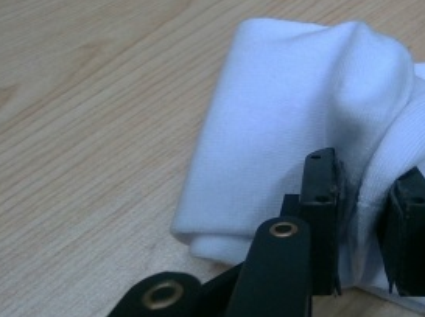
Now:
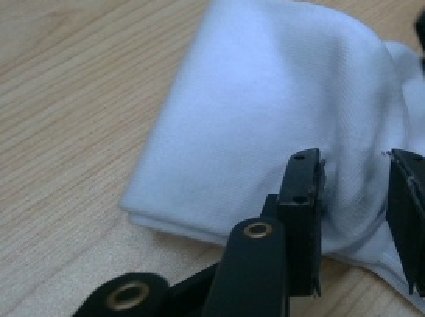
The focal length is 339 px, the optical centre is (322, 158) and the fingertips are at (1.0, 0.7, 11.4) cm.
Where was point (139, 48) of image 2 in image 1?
[169, 77]
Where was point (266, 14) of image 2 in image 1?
[291, 37]
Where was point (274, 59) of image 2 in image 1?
[298, 78]
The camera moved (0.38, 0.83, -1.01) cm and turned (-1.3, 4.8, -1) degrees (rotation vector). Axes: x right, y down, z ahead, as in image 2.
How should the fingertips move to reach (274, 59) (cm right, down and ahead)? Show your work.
In image 1: (298, 78)
Lens distortion: small
Corrected for the turn = (298, 78) rotated by (1.3, -4.8, 1) degrees = (270, 68)
Shift in y = 68 - 59 = 9 px, too small to triangulate
Estimated depth ≈ 10.2 cm
Right of the camera = (x - centre x) × depth / focal length = (274 - 322) × 10.2 / 339 = -1.4 cm
Down from the camera = (y - centre y) × depth / focal length = (59 - 158) × 10.2 / 339 = -3.0 cm
From the fingertips = (right, down, depth) - fingertips = (-1.4, -3.0, 10.2) - (1.0, 0.7, 11.4) = (-2.4, -3.7, -1.2) cm
Is that point where the fingertips would close? no
